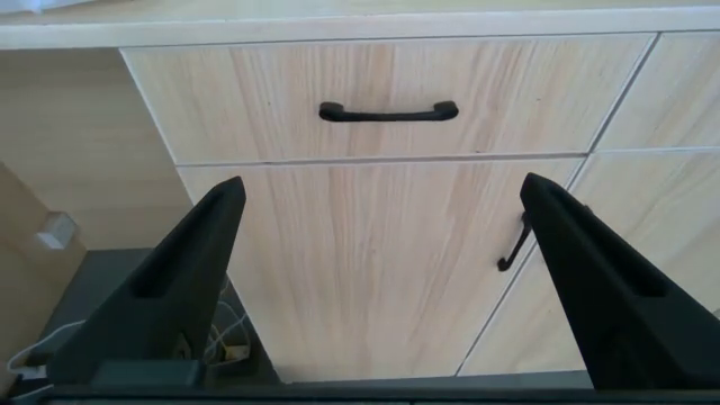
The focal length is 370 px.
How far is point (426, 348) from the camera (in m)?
0.89
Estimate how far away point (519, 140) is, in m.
0.39
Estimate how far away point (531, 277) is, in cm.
64.8
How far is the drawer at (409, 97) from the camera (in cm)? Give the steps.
Physical span ≈ 43.8 cm
Opposite edges: (148, 106), (620, 91)
Span in pixels = √((620 - 148)² + (106 - 91)²) = 472 px
Depth = focal length · physical span / span in pixels = 370 · 43.8 / 472 = 34.3 cm
